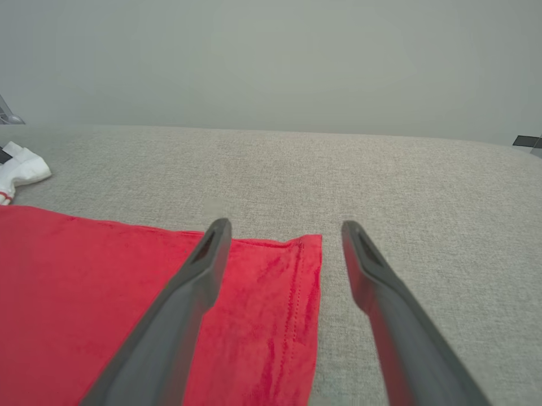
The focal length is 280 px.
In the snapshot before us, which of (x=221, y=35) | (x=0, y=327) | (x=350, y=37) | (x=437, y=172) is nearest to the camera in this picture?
(x=0, y=327)

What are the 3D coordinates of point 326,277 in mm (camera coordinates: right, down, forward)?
(37, 50, 185)

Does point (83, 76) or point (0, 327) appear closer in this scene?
point (0, 327)

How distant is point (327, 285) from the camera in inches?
7.12

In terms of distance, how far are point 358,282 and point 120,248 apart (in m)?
0.181

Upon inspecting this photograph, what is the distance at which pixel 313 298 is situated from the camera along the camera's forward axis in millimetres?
168

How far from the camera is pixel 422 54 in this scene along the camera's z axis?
1.383ft

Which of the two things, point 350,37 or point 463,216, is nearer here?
point 463,216

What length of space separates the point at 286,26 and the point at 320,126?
0.184 metres

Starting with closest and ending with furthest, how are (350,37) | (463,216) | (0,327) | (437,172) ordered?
1. (0,327)
2. (463,216)
3. (437,172)
4. (350,37)

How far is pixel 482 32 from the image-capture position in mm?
382

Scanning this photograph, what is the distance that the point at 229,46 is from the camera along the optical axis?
478 mm

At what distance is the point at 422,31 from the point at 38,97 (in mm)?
827

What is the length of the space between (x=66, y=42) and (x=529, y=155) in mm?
803

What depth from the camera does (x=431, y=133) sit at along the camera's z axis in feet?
1.644

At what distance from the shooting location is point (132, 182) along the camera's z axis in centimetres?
26.7

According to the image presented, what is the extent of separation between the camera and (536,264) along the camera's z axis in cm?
19.2

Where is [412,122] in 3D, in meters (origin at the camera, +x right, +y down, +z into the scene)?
(0.257, -0.146, 0.496)

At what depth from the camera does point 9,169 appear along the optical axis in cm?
26.8

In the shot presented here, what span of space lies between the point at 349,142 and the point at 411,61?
0.712ft

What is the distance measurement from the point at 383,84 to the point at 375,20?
101mm

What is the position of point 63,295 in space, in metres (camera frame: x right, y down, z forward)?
(-0.134, 0.060, 0.177)

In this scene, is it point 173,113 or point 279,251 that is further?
point 173,113
